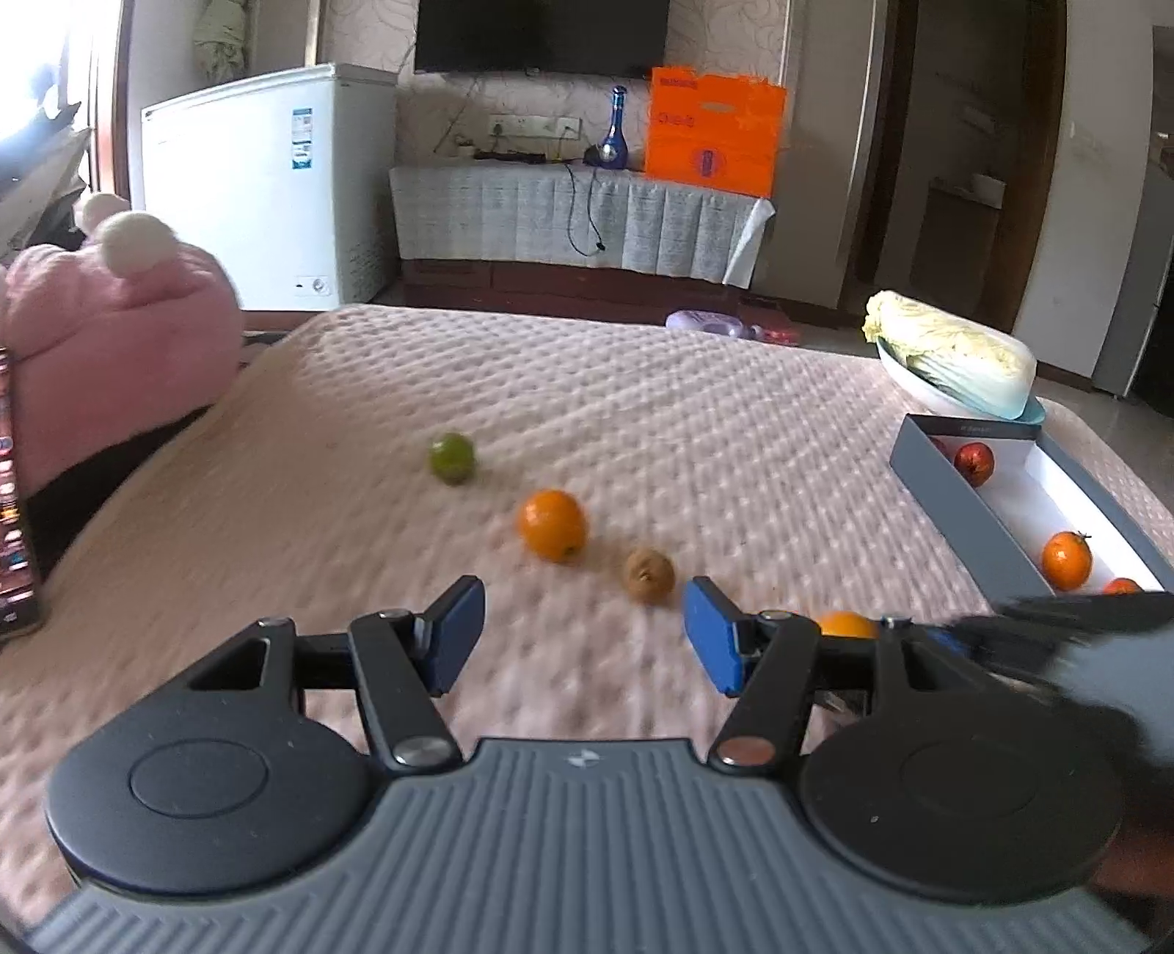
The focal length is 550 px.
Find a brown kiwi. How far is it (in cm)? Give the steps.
Pixel: (648, 575)
Edges: (650, 548), (650, 605)
Span in pixels = 605 - 548 = 57 px
Real span ~ 2.6 cm
Distance from the camera = focal length * real span / span in pixels = 550 * 2.6 / 57 = 25.1 cm
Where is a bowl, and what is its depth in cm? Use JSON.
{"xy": [922, 390], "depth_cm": 41.9}
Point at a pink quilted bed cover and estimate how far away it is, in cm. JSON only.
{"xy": [660, 411], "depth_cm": 38.7}
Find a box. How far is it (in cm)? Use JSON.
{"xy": [954, 507], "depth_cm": 28.1}
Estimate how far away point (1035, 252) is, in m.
1.78
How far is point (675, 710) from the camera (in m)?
0.19
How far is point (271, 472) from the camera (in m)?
0.29
